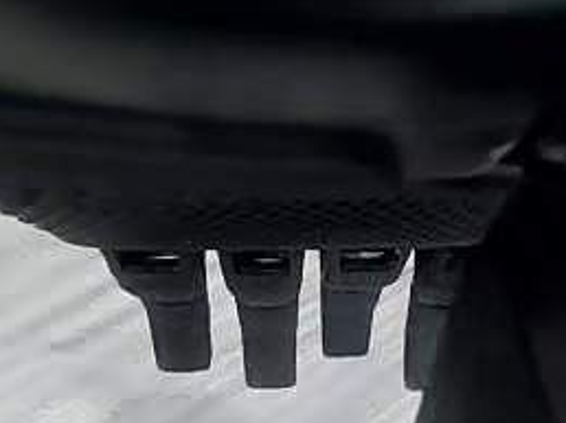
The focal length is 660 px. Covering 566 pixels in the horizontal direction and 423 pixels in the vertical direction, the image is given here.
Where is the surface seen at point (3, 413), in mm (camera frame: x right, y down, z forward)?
(-219, 159, 518)

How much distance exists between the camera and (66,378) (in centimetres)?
53.0

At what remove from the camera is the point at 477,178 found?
7.0 centimetres

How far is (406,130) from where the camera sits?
64 mm

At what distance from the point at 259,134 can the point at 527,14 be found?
2.6 cm

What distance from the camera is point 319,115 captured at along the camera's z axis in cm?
6.3

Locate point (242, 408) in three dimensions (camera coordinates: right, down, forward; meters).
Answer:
(-0.034, 0.165, 0.537)

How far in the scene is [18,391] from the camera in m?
0.524

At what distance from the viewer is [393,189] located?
7.3 centimetres

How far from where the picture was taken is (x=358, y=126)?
64 millimetres

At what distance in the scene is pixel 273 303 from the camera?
139 mm

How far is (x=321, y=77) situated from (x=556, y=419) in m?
0.036

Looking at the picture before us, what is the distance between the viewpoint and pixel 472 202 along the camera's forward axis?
0.247ft

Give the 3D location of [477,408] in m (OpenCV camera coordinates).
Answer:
(0.019, 0.019, 0.062)

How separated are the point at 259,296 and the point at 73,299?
452mm
